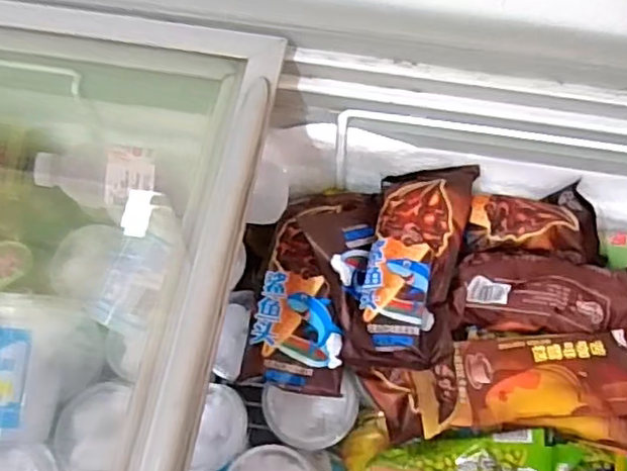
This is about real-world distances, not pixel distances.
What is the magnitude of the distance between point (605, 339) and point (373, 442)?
0.778 ft

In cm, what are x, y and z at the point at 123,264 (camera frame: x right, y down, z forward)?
(-16.4, 2.5, 56.9)

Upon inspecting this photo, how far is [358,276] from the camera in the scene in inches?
23.61

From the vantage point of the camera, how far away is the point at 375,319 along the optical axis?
553 mm

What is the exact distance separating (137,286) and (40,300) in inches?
3.13

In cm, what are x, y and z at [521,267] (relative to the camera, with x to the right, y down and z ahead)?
(19.0, 2.9, 59.7)

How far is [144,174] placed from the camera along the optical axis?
0.605 m

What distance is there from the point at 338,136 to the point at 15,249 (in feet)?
1.101

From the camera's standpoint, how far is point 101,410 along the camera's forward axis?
1.889 feet

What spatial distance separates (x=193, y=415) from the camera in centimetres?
42.6

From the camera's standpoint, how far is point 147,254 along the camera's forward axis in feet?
1.865

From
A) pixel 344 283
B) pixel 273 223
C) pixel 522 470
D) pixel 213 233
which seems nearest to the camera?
pixel 213 233

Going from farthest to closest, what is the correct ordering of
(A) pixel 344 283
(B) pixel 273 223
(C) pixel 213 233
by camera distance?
(B) pixel 273 223
(A) pixel 344 283
(C) pixel 213 233

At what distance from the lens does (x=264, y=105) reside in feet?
1.806

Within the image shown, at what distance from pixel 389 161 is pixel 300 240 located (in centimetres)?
12.1

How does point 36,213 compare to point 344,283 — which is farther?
point 36,213

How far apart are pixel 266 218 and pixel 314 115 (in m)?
0.111

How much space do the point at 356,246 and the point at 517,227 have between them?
0.150m

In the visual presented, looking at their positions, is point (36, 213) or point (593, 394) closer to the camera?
point (593, 394)

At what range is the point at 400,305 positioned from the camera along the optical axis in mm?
557

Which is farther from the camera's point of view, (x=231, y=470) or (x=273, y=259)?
(x=273, y=259)

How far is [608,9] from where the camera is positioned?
0.978m

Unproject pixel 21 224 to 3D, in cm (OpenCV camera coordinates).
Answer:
(-29.1, -1.1, 65.7)
